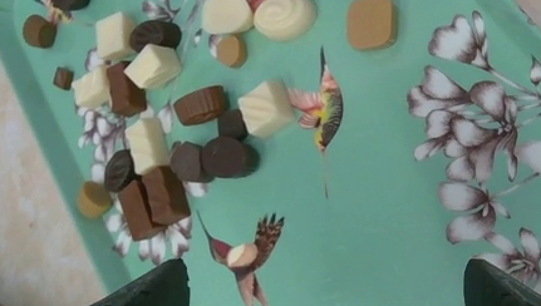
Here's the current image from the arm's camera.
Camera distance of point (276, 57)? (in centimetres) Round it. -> About 33 centimetres from the camera.
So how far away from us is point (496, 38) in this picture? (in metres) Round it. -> About 0.25 metres.
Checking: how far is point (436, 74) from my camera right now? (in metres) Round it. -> 0.27 metres or so.
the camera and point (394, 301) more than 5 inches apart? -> yes
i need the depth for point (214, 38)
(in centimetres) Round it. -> Somewhere near 36 centimetres.
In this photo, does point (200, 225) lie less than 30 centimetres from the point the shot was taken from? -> no
